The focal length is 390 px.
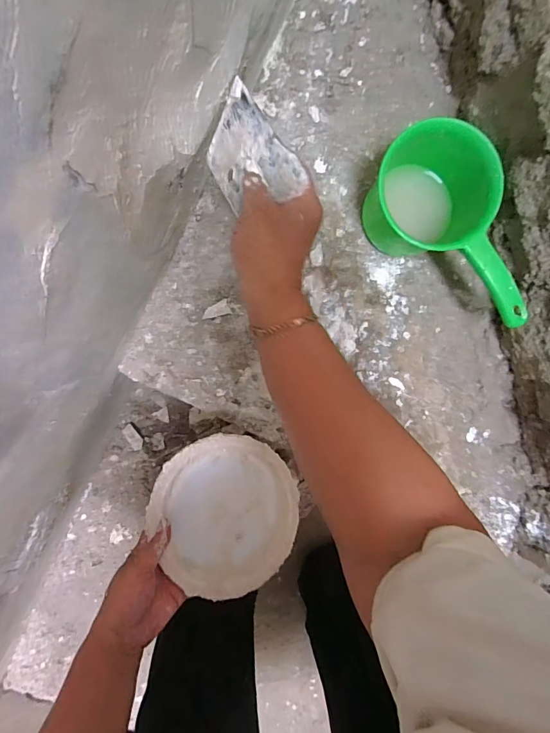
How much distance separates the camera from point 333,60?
0.52m

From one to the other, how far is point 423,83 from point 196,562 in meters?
0.67

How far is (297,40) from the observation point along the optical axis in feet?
1.66

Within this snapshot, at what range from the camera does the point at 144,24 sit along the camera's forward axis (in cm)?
22.7

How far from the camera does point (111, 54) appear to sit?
0.685 feet

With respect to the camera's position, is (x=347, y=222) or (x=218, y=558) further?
(x=347, y=222)

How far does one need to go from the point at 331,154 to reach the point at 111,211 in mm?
378

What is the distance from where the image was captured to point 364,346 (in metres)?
0.57

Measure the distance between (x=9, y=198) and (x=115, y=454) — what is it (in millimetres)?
670

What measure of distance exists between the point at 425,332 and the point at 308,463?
357 millimetres

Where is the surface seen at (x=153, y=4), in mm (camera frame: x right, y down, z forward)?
(-71, -210, 226)

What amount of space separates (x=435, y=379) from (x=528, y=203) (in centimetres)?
25.5

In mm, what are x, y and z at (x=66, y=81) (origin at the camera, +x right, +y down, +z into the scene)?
(-99, -135, 184)

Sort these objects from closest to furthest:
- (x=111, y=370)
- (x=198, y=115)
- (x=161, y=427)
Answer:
1. (x=198, y=115)
2. (x=111, y=370)
3. (x=161, y=427)

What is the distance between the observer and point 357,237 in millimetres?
549

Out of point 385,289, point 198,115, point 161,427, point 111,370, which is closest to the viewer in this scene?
point 198,115

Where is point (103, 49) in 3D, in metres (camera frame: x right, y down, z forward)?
(-0.089, -0.164, 0.201)

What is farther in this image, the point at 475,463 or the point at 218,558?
the point at 475,463

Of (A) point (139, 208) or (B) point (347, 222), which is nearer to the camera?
(A) point (139, 208)

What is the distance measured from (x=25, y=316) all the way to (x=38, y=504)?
0.34 metres

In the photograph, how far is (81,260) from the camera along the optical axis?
0.27 meters

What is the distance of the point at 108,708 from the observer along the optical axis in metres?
0.33

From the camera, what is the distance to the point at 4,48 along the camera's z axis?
148 millimetres
